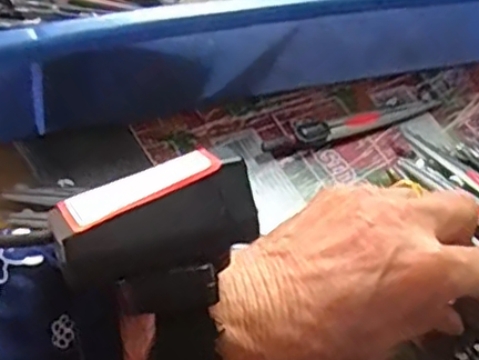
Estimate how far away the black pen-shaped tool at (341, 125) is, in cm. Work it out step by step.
Opposite edges: (262, 147), (440, 104)
True span parallel to the image plane ≈ 10.9 cm
Span in the image = sqrt((440 - 262)^2 + (147 - 104)^2) = 183 px
Focal length ≈ 700 px
Depth = focal length * true span / span in the image = 700 * 10.9 / 183 = 41.7 cm
